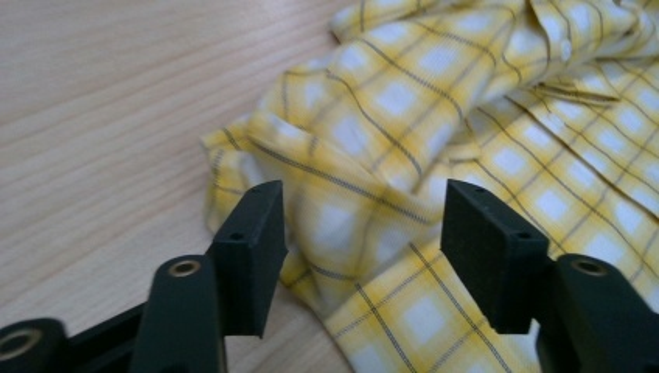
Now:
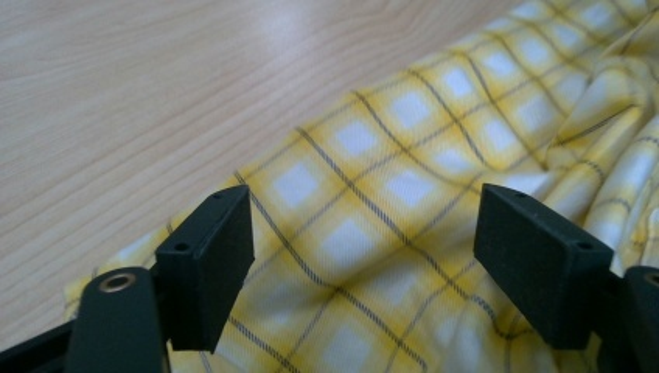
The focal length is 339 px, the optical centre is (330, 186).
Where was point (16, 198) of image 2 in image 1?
[108, 76]
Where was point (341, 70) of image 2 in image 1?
hidden
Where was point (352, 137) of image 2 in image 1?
[436, 62]
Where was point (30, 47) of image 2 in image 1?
out of view
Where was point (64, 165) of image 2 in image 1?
[151, 54]
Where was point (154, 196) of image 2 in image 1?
[244, 94]
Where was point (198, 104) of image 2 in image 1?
[275, 23]
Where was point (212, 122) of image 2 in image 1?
[290, 40]
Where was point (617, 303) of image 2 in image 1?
on the gripper
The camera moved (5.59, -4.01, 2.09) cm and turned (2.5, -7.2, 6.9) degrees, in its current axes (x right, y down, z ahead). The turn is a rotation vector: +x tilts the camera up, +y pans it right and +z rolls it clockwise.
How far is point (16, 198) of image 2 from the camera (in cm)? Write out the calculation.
Same point in image 1: (108, 76)
Lens distortion: small
Without the rotation = (108, 76) rotated by (-2.5, 7.2, -6.9) degrees = (157, 122)
Shift in x = 157 − 16 = 141 px
Pixels from centre = 157 − 330 = -173 px
Depth = (focal length × move right − pixels from centre × move ahead) / shift = (339 × 5.59 − (-173) × 2.09) / 141 = (1895.01 − (-361.57)) / 141 = 2256.58 / 141 = 16.0 cm
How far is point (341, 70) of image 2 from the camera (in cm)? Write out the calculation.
Same point in image 1: hidden, so can't triangulate
Depth by eye ≈ 20.0 cm
